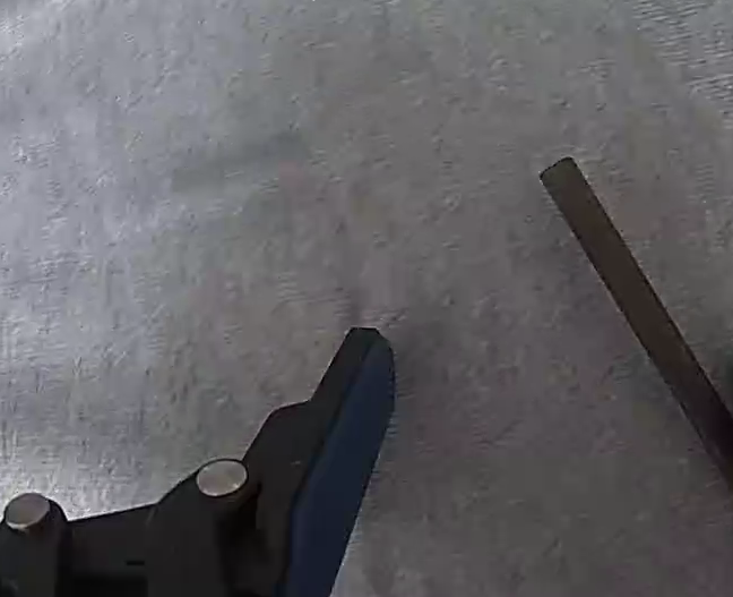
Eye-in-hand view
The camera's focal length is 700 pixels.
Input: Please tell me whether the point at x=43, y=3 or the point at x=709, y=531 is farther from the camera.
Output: point at x=43, y=3
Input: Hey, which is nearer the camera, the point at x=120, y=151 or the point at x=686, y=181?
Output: point at x=686, y=181
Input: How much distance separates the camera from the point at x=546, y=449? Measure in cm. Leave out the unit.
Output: 12.1
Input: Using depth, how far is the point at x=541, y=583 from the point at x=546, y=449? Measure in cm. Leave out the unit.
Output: 2.6
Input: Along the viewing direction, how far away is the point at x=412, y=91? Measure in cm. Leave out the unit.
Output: 13.6
